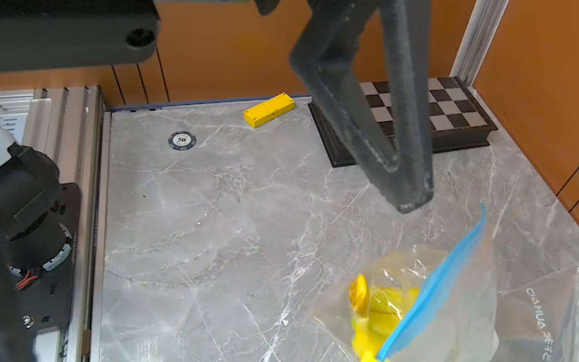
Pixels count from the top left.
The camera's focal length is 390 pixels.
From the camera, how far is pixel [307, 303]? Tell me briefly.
It's 18.9 inches away.
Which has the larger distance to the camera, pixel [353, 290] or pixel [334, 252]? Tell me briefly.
That would be pixel [334, 252].
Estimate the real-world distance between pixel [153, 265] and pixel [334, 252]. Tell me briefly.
Around 9.0 inches, point to point.
